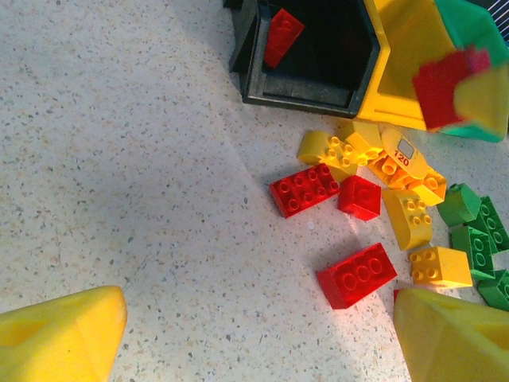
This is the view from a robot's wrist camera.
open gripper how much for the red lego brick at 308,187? around 0.030 m
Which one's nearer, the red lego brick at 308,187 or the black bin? the red lego brick
